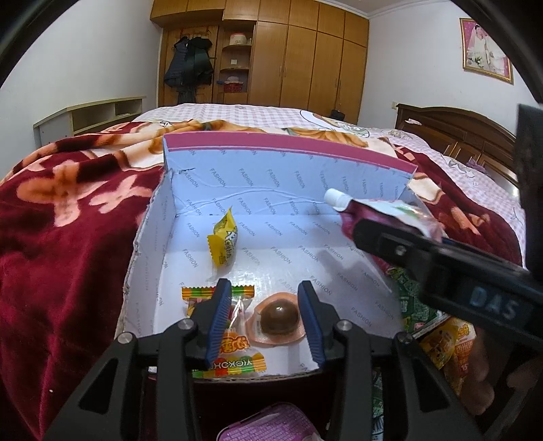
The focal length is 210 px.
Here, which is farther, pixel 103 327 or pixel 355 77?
pixel 355 77

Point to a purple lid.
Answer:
(267, 423)

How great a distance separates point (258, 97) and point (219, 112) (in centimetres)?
196.4

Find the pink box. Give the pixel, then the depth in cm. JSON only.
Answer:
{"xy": [288, 159], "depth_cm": 18.3}

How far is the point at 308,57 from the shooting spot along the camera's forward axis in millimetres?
1949

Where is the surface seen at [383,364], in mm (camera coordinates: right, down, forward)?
(49, 54, 60)

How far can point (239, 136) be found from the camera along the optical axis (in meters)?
0.162

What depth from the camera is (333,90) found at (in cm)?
224.7

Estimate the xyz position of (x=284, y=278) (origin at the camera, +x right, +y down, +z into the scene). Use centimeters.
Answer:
(1.8, 3.8, 16.5)

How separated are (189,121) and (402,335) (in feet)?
2.421

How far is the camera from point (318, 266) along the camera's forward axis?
17.8 cm

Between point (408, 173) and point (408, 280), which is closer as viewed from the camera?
point (408, 280)

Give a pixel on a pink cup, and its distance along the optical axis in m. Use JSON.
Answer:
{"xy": [278, 319], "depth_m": 0.127}

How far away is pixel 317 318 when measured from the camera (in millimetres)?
80

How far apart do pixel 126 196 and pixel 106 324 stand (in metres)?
0.162

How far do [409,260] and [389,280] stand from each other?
0.112m

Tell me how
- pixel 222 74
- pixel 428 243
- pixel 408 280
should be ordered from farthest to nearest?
pixel 222 74 > pixel 408 280 > pixel 428 243

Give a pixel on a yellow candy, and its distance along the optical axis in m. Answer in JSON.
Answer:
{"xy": [223, 244], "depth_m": 0.154}

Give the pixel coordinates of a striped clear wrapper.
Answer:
(234, 343)

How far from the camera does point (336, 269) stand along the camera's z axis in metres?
0.176

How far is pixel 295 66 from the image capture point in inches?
80.30

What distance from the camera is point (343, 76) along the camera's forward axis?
211.4 cm
